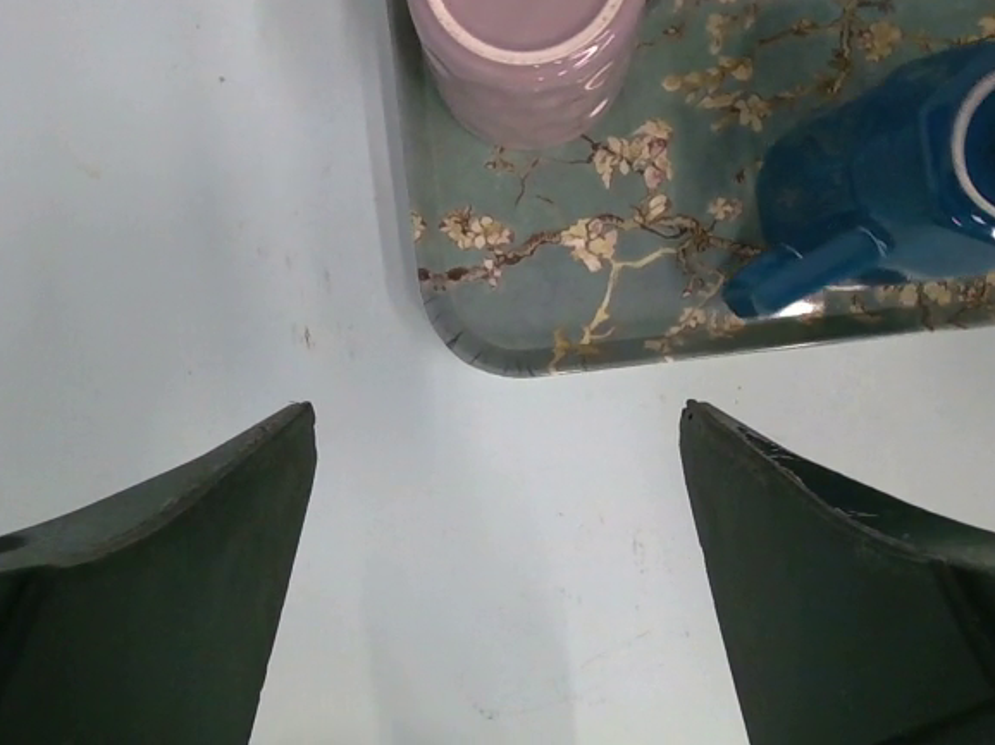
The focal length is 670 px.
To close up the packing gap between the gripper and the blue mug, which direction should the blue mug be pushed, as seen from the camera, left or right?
Left.

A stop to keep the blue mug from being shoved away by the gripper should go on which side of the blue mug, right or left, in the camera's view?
Right.

